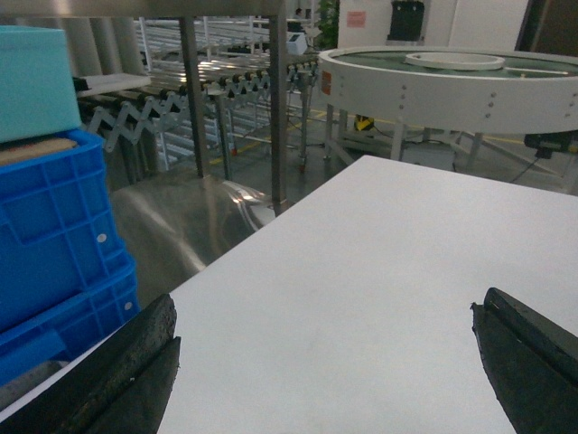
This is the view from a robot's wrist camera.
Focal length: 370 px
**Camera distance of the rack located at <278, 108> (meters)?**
1.117 meters

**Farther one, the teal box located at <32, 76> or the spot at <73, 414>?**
the teal box located at <32, 76>

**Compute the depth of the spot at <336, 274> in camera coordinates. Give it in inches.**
20.6 inches

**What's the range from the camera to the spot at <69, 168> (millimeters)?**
363 millimeters

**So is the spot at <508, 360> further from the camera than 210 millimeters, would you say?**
nope

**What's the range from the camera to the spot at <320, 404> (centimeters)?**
34.5 centimeters

